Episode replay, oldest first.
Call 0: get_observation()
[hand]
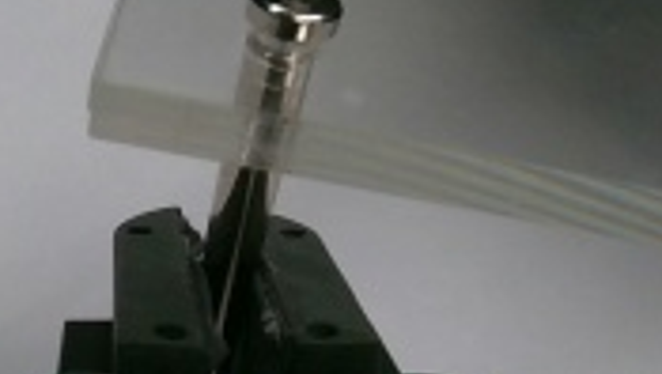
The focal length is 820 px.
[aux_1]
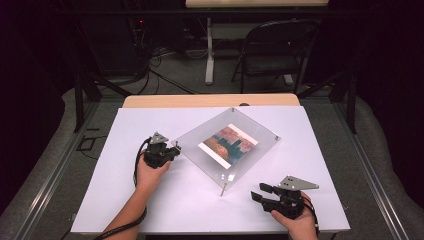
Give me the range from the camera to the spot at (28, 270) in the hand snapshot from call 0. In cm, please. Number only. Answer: 14.0
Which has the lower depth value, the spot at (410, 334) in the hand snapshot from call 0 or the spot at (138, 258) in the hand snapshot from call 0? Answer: spot at (138, 258) in the hand snapshot from call 0
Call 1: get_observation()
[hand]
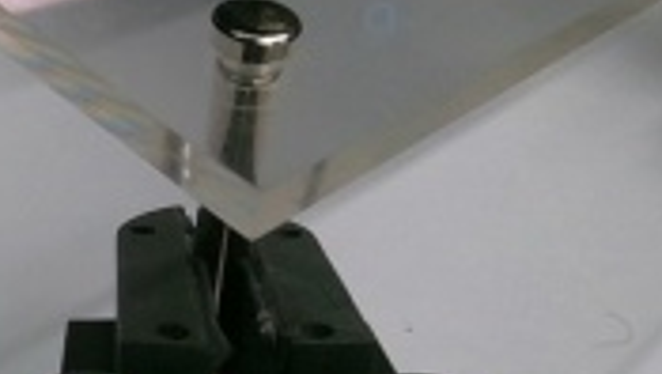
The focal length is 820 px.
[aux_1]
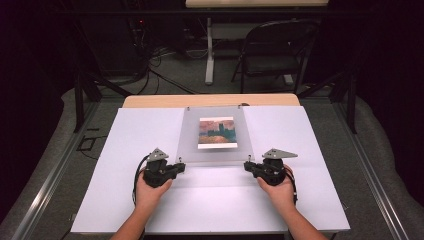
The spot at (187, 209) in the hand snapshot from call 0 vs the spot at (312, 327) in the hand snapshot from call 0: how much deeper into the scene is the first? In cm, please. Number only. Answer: 7.4
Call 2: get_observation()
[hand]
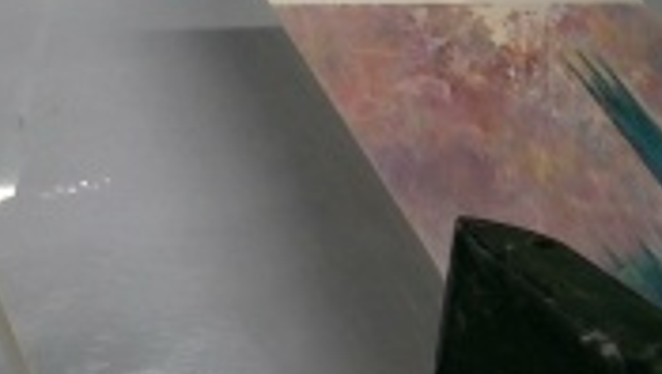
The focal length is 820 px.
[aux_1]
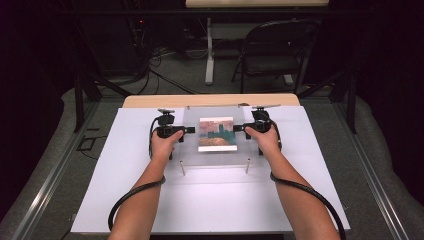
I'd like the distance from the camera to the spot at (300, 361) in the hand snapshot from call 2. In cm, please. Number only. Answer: 15.1
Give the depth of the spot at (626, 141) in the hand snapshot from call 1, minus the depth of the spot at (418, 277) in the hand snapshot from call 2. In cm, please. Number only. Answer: 7.1
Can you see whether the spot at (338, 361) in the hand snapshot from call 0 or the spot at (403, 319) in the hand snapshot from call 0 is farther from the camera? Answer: spot at (403, 319) in the hand snapshot from call 0
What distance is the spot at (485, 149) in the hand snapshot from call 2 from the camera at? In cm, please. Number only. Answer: 15.4
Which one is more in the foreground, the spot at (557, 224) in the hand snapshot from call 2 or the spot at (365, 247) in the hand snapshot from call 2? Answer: spot at (557, 224) in the hand snapshot from call 2
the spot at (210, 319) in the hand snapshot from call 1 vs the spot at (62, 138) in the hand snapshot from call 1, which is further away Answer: spot at (62, 138) in the hand snapshot from call 1
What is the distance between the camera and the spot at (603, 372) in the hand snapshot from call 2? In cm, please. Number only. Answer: 7.7
